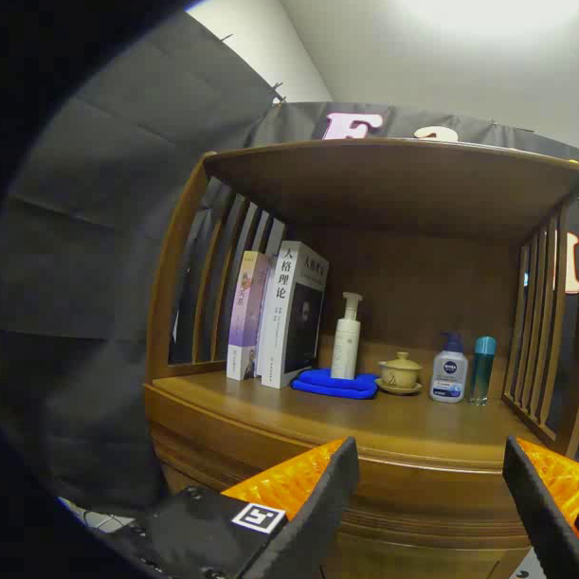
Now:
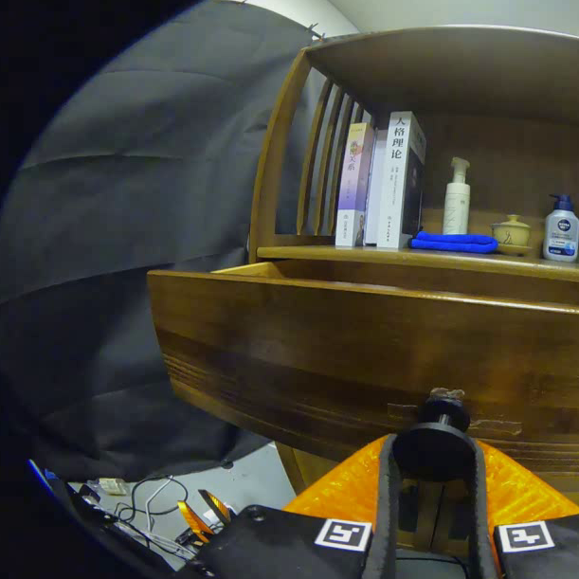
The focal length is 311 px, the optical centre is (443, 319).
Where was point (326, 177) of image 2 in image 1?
[222, 301]
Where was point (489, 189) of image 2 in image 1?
[388, 316]
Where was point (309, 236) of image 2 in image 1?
[204, 364]
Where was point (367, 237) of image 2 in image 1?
[257, 369]
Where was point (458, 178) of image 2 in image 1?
[348, 314]
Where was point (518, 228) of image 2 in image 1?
[403, 371]
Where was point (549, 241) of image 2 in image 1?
[434, 382]
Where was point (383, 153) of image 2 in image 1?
[272, 287]
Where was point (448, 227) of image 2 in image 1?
[335, 366]
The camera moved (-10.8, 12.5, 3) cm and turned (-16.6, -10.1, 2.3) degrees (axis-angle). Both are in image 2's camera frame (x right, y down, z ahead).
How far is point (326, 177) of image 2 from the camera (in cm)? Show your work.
Match in image 1: (222, 301)
Lens distortion: too large to triangulate
Estimated depth ~ 45.0 cm
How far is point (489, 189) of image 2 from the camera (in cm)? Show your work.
Match in image 1: (388, 316)
Lens distortion: too large to triangulate
Estimated depth ~ 59.8 cm
